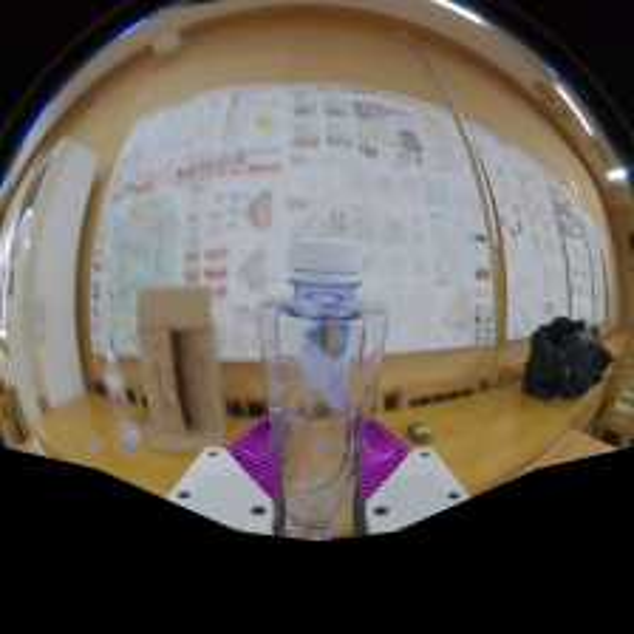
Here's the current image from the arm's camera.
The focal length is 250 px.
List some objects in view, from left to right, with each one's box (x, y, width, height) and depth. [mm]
white paper poster: [91, 85, 404, 274]; 726 mm
brown cardboard box: [139, 289, 87, 164]; 579 mm
small black yellow object: [408, 422, 22, 20]; 544 mm

